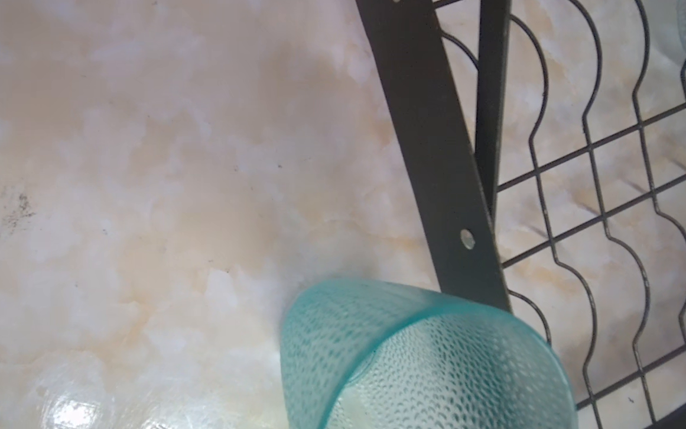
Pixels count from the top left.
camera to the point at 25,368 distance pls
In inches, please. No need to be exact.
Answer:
Depth: 7 inches.
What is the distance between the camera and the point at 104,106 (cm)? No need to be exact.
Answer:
Depth: 18 centimetres.
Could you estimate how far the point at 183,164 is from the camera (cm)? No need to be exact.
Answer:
It's 19 centimetres away.
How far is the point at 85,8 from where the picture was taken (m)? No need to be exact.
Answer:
0.18 metres, roughly.
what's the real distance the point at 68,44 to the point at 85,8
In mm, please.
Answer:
Looks like 17 millimetres.
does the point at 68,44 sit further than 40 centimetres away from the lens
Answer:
No.
